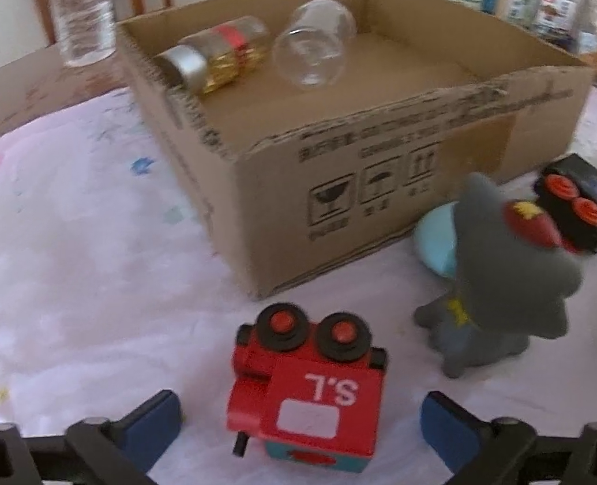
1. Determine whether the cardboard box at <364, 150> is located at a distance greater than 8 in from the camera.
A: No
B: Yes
A
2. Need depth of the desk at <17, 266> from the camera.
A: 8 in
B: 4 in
A
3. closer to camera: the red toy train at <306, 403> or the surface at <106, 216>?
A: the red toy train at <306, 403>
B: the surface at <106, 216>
A
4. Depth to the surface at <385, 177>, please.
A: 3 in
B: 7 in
B
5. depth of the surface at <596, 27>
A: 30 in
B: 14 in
B
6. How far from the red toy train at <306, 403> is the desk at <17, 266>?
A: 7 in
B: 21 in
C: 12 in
A
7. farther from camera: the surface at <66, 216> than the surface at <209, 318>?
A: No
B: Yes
B
